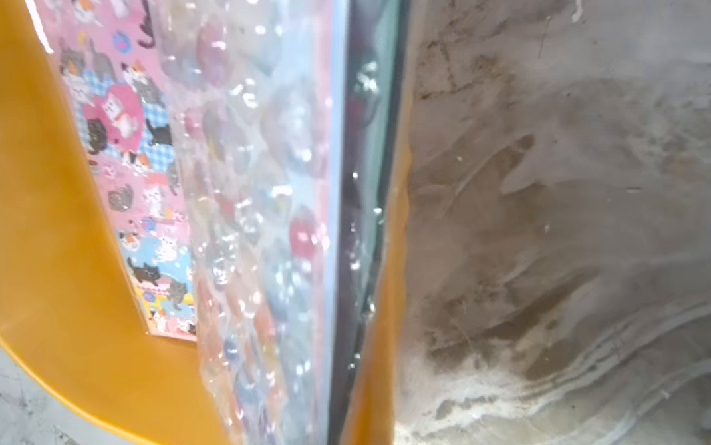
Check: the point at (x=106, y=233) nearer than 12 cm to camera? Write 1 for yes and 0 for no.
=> 0
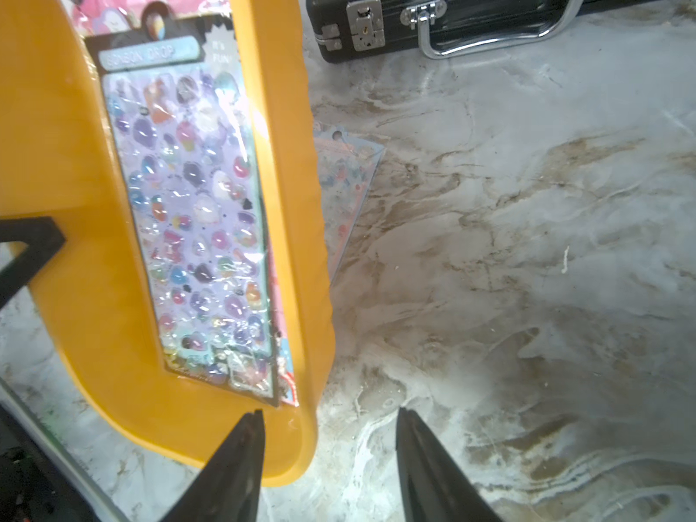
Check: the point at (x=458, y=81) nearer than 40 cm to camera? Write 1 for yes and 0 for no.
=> 1
